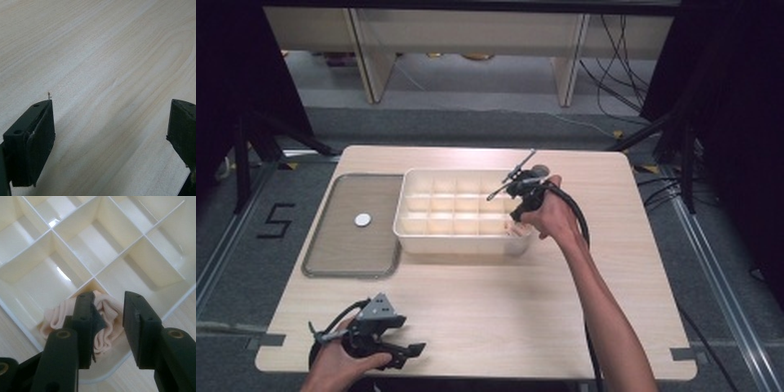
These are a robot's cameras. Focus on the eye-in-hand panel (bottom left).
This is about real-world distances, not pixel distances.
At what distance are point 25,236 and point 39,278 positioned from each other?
52mm

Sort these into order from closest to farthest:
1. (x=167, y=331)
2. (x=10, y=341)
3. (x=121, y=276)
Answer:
1. (x=167, y=331)
2. (x=10, y=341)
3. (x=121, y=276)

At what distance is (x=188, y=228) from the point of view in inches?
8.18

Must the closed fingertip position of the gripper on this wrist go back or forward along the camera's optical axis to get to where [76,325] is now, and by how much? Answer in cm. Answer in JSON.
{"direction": "back", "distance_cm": 3.8}

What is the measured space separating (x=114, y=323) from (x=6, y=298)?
4.93 inches

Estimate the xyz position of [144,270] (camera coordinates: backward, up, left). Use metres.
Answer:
(-0.215, 0.028, -0.055)

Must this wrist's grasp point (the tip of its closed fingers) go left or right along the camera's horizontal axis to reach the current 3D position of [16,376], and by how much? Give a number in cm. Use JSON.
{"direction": "left", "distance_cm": 3.1}

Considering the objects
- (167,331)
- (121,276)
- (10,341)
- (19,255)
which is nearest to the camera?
(167,331)

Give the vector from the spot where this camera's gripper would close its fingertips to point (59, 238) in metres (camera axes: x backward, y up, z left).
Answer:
(-0.048, 0.057, 0.040)

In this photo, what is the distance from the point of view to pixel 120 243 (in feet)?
0.709

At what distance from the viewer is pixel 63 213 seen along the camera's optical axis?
213 mm

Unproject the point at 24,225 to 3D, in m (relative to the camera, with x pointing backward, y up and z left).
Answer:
(-0.203, 0.080, 0.085)

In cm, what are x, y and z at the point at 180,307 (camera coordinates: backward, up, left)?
(-21.8, -1.6, -10.0)

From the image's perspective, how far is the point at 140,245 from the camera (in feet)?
0.613

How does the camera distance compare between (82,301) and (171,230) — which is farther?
(171,230)

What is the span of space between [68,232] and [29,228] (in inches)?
2.03

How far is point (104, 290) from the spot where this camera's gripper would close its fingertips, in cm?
4.7

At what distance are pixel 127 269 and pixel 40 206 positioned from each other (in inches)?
5.10

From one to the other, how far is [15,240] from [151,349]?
190 millimetres

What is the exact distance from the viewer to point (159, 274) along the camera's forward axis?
194 mm

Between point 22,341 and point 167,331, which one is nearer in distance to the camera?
point 167,331

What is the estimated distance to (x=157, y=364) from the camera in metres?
0.074

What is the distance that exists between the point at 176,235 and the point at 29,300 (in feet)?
0.636

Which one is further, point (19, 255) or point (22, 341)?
point (22, 341)

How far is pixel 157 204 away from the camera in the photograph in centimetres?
21.6

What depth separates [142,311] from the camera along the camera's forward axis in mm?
82

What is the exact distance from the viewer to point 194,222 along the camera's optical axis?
198mm
